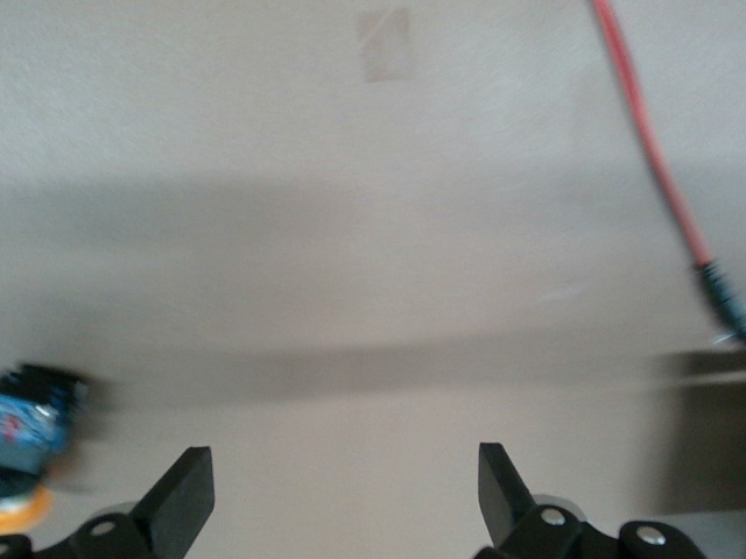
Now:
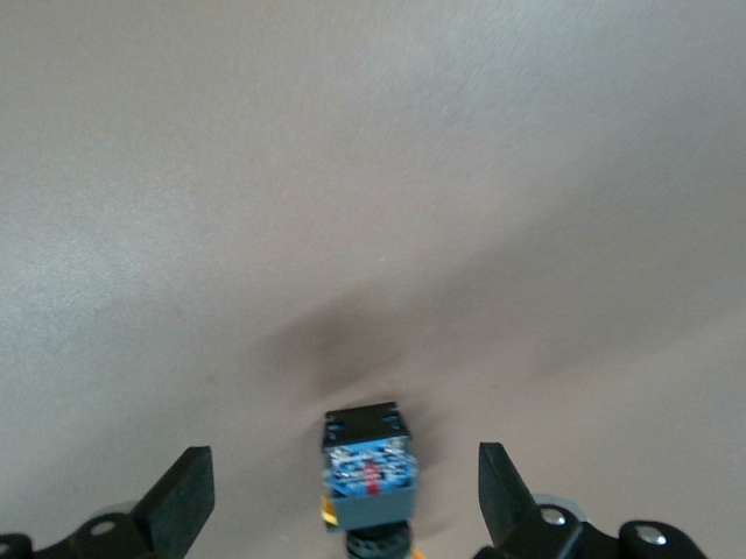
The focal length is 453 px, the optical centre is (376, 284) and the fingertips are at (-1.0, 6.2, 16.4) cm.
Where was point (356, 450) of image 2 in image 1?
[6, 403]
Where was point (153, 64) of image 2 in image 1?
out of view
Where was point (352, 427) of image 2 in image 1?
[21, 385]
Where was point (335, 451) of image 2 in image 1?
out of view
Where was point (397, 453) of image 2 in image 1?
[38, 419]
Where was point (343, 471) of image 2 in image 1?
out of view
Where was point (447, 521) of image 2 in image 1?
[96, 486]
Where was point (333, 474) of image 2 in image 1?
out of view
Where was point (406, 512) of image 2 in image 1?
[30, 466]
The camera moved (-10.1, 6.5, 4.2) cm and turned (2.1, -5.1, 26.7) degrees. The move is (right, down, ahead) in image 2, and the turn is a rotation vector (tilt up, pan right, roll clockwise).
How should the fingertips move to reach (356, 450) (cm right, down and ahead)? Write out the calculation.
Same point in image 1: (6, 403)
Lens distortion: small
With the camera's turn undone = (6, 403) rotated by (-2.1, 5.1, -26.7) degrees = (152, 552)
Disparity in x = 152 - 356 = -204 px
Pixels from centre = 152 - 376 = -224 px
Depth = (focal length * move right - pixels from centre * move ahead) / disparity = (453 * (-10.1) - (-224) * 4.2) / (-204) = (-4575.3 - (-940.8)) / (-204) = -3634.5 / (-204) = 17.8 cm
Right of the camera = (x - centre x) * depth / focal length = (356 - 376) * 17.8 / 453 = -0.8 cm
Down from the camera = (y - centre y) * depth / focal length = (450 - 284) * 17.8 / 453 = 6.5 cm
Offset = (right, down, depth) - fingertips = (-0.8, 6.5, 17.8) - (-1.0, 6.2, 16.4) = (0.2, 0.3, 1.4) cm
Would closing now pinch that exact spot? maybe
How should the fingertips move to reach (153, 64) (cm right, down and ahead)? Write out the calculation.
Same point in image 1: out of view, so can't triangulate
Depth ≈ 16.0 cm
Right of the camera ≈ -8.0 cm
Down from the camera ≈ -7.9 cm
Offset = (right, down, depth) - fingertips = (-8.0, -7.9, 16.0) - (-1.0, 6.2, 16.4) = (-7.0, -14.1, -0.4) cm
Would closing now pinch that exact spot? no
